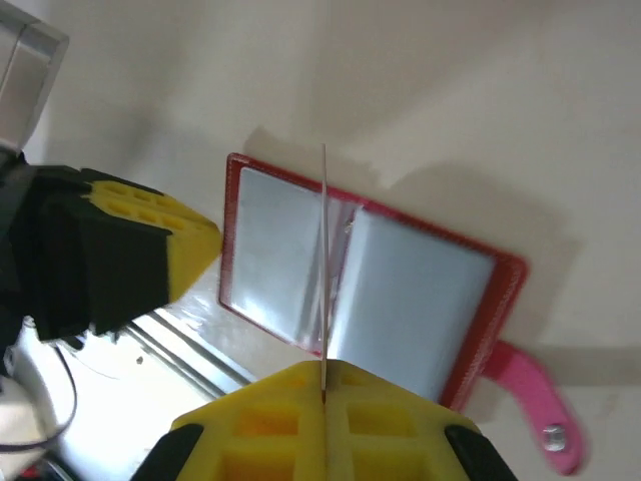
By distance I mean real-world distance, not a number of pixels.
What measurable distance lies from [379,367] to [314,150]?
11.5 cm

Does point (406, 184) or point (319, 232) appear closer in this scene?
point (406, 184)

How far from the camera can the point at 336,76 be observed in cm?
17.4

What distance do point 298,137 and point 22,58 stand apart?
110 millimetres

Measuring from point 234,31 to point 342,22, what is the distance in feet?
0.198

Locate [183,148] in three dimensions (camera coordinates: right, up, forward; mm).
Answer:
(-82, 56, 240)

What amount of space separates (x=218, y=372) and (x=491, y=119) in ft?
0.832

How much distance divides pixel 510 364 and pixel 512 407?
0.025 m

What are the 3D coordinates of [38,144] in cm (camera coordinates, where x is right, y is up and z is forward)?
(-23.7, 8.1, 33.0)

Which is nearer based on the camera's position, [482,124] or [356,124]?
[482,124]

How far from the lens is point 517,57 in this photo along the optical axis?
137mm

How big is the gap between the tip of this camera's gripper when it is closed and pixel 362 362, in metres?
0.120

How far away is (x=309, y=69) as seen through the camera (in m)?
0.180

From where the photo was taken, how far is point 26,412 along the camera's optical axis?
0.554 metres

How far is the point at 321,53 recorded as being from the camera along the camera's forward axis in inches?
6.88

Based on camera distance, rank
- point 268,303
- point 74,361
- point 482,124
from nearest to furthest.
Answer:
point 482,124, point 268,303, point 74,361

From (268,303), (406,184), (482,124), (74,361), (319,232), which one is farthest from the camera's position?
(74,361)

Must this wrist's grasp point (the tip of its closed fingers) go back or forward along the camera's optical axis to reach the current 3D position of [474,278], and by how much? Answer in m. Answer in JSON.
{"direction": "forward", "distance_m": 0.069}

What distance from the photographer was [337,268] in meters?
0.199

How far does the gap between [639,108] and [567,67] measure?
0.026 m

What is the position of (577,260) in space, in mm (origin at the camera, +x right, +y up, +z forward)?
(98, -7, 148)

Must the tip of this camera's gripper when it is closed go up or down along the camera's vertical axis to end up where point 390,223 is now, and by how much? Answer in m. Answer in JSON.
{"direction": "up", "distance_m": 0.041}

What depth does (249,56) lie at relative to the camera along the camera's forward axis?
0.638ft

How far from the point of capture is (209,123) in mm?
222

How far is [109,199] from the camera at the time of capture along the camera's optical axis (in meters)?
0.170

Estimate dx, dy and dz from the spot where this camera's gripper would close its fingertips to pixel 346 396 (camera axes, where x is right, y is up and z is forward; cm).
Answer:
(0.4, 0.5, -2.2)

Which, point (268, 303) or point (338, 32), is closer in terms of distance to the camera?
point (338, 32)
